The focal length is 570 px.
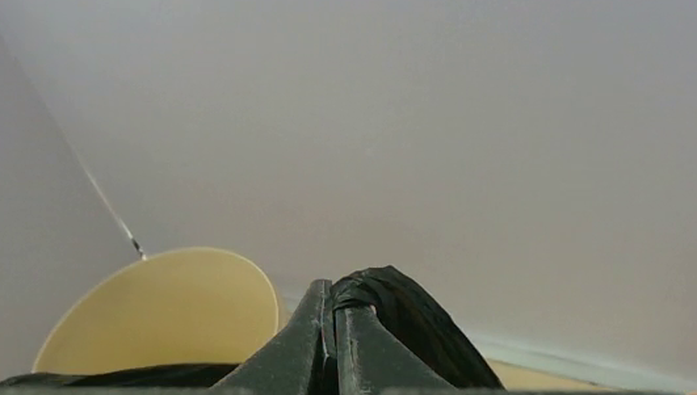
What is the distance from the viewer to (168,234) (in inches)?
34.30

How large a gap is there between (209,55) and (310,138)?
5.17 inches

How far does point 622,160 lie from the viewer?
0.473 metres

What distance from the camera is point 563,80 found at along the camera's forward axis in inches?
17.62

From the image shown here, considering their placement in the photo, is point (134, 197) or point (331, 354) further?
point (134, 197)

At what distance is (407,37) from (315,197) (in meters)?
0.245

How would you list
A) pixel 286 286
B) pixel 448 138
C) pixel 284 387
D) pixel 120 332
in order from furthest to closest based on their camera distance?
1. pixel 286 286
2. pixel 120 332
3. pixel 448 138
4. pixel 284 387

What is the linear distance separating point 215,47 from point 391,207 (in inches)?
9.67

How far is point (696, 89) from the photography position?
41.2cm

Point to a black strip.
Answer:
(408, 315)

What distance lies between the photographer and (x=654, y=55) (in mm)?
409

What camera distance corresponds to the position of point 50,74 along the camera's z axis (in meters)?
0.716

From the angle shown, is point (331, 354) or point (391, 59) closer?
point (331, 354)

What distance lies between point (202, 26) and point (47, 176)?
375 mm

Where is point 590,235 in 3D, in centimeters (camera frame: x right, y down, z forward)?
(22.7, 3.6, 53.8)

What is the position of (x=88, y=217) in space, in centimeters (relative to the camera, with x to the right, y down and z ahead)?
(-39.0, 3.0, 84.6)

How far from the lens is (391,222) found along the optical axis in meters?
0.641

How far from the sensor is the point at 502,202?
1.824 ft
